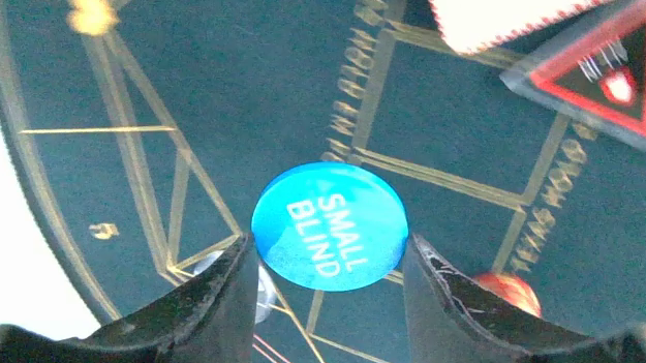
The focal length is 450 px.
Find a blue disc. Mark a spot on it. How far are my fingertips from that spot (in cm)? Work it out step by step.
Where the fingertips would meet: pixel (334, 242), depth ≈ 14.9 cm
Blue disc: pixel (329, 225), depth ≈ 13.5 cm
Forward = object depth - fingertip depth = 13.5 - 14.9 = -1.4 cm
Right of the fingertips ≈ -0.1 cm
Down from the fingertips ≈ -0.7 cm
Total distance = sqrt(forward^2 + right^2 + down^2) = sqrt((-1.4)^2 + (-0.1)^2 + (-0.7)^2) = 1.6 cm
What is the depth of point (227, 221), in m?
0.27
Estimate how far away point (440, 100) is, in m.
0.21
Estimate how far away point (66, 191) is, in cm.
29.4
